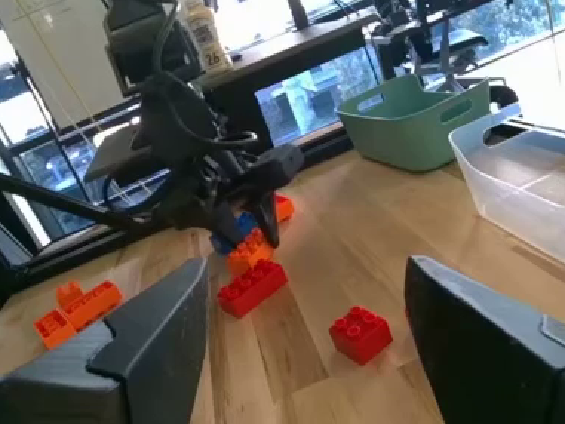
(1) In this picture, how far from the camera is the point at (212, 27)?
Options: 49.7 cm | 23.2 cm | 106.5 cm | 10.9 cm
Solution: 106.5 cm
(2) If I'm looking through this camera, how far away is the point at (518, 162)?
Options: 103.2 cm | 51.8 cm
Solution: 51.8 cm
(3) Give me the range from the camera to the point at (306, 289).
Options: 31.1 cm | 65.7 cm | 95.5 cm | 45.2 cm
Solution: 45.2 cm
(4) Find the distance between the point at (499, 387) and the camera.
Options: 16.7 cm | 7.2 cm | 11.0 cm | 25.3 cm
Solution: 7.2 cm
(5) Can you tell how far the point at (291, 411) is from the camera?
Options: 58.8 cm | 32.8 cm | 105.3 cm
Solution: 32.8 cm
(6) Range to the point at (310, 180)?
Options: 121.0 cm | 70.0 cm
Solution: 70.0 cm
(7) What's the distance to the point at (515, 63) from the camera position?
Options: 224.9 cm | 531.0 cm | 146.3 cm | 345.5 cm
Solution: 345.5 cm
